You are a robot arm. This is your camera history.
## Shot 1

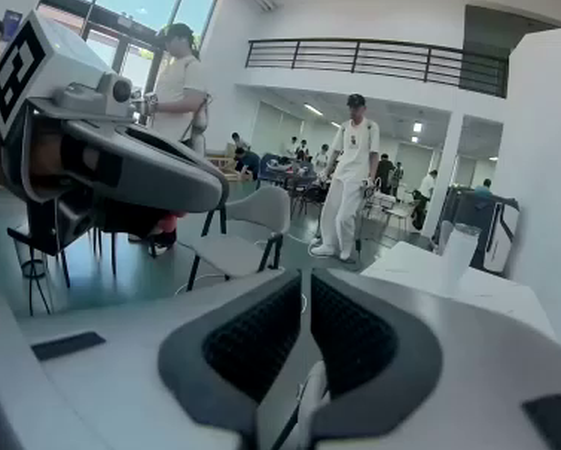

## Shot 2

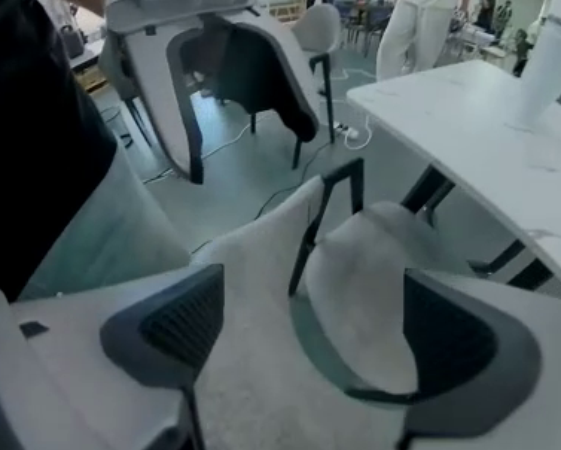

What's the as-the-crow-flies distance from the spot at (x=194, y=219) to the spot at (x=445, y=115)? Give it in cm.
122 centimetres
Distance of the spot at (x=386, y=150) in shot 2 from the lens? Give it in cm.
135 centimetres
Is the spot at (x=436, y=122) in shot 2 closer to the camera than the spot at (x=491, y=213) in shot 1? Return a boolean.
true
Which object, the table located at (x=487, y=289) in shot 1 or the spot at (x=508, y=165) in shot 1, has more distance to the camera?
the spot at (x=508, y=165) in shot 1
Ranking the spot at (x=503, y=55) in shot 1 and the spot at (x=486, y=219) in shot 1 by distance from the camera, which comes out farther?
the spot at (x=503, y=55) in shot 1
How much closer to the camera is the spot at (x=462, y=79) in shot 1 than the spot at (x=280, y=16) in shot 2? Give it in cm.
70 centimetres
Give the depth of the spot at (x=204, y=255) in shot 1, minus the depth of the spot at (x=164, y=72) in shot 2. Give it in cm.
120 centimetres
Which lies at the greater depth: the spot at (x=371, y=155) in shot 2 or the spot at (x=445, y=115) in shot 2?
the spot at (x=371, y=155) in shot 2
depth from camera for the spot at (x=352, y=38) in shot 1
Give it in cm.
338 centimetres
